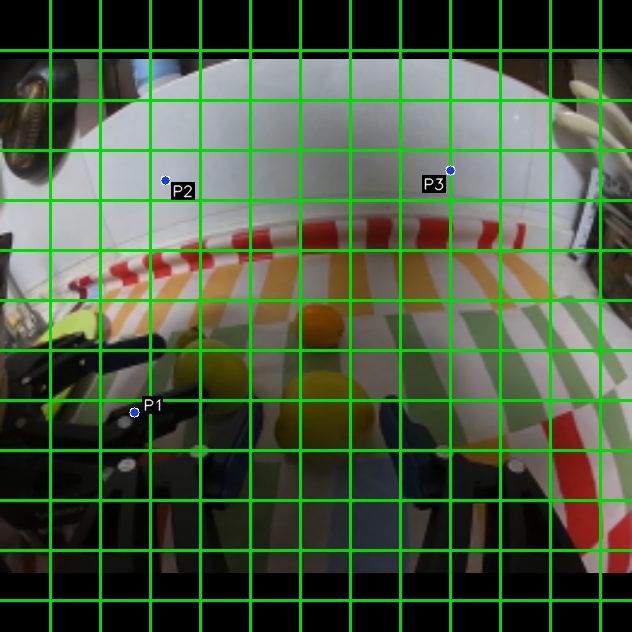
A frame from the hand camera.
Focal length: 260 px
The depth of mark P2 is 24.7 cm.
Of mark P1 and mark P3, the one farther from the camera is mark P3.
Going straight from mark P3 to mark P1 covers 35.1 cm.
